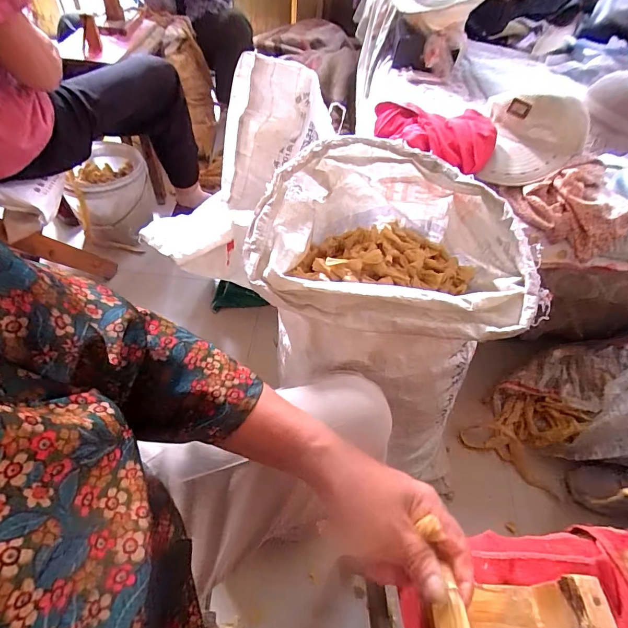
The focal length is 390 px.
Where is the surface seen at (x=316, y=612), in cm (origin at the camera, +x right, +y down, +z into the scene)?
(0.5, 50.5, 66.7)

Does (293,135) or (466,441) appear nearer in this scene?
(293,135)

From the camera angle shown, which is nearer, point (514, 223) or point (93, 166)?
point (514, 223)

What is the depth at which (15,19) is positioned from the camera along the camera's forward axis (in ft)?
1.866

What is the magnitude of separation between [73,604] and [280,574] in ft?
1.946

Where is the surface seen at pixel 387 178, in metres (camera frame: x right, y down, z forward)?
(0.110, -0.200, 0.585)

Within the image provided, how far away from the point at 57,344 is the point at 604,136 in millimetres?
1168

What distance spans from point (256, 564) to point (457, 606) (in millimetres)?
536

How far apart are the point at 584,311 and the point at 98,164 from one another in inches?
55.74

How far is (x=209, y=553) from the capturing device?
0.396 meters

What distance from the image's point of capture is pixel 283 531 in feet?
2.363

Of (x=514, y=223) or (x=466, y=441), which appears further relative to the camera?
(x=466, y=441)

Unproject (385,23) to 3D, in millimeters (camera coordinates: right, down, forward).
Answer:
(242, -987, 1342)

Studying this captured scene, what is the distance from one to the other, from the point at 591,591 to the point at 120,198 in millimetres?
1198

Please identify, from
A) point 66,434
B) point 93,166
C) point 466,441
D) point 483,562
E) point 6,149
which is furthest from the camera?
point 93,166

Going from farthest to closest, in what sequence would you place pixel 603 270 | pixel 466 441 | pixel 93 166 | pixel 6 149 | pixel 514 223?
pixel 93 166 → pixel 466 441 → pixel 603 270 → pixel 6 149 → pixel 514 223

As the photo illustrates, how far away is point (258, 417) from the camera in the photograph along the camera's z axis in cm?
31.8

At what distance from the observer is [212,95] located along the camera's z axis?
5.668 feet

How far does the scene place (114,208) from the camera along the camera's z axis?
109.3 cm

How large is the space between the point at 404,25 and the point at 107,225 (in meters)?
1.068

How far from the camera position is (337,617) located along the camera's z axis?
26.12 inches

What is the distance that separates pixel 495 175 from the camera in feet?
2.580

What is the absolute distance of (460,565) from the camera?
0.929 feet
